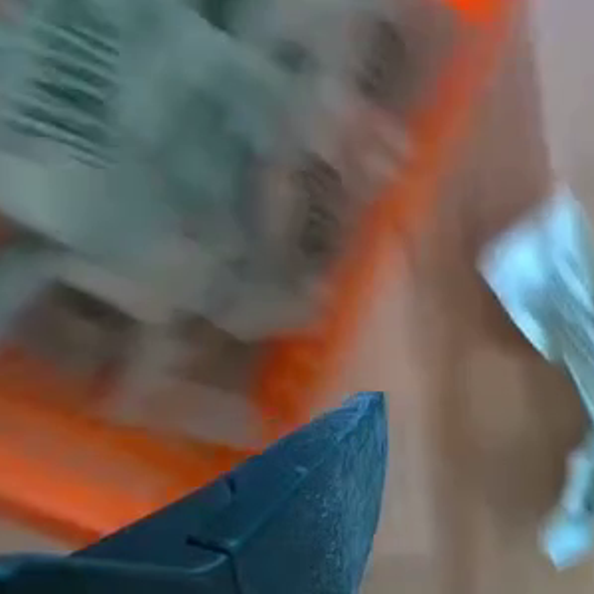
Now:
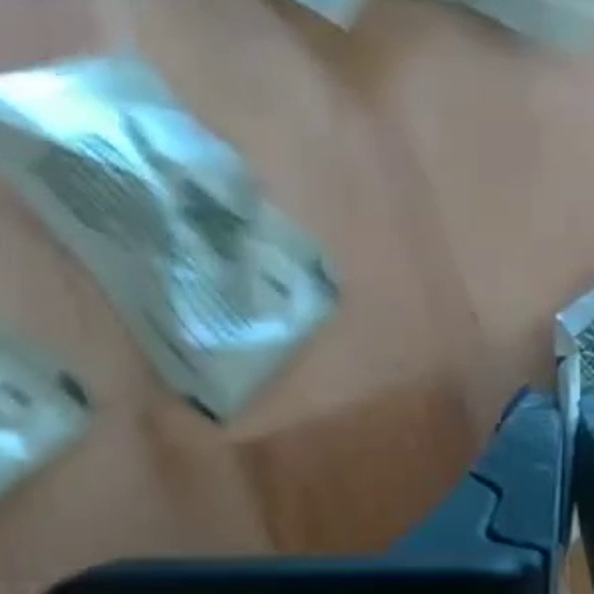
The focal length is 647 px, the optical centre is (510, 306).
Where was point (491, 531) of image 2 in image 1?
on the gripper
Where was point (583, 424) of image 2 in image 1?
on the gripper
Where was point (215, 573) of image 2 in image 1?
on the gripper
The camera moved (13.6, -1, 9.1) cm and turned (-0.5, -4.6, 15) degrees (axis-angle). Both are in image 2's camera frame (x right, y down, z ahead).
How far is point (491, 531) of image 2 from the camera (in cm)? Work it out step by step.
In image 1: it moves with the camera, so can't triangulate
Depth ~ 6.2 cm
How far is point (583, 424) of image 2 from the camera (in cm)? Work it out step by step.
In image 1: it moves with the camera, so can't triangulate
Depth ~ 9.3 cm
